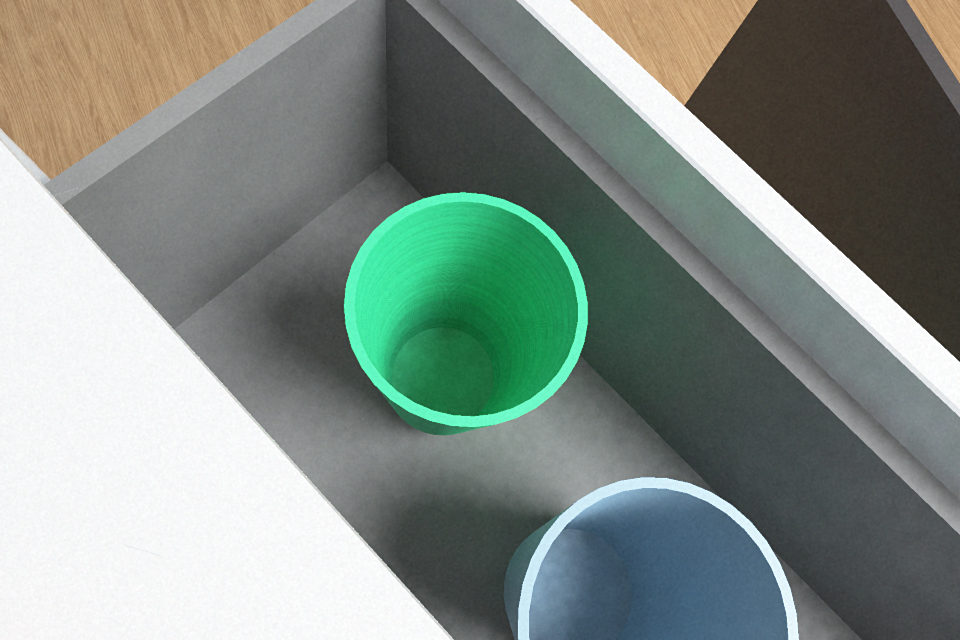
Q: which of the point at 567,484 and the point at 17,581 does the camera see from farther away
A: point at 567,484
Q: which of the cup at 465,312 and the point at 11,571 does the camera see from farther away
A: cup at 465,312
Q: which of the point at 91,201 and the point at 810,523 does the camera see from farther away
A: point at 810,523
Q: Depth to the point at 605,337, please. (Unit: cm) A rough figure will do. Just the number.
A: 29
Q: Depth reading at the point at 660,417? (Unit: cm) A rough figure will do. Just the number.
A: 31
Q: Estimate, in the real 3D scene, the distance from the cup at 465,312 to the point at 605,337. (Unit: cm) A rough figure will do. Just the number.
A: 6
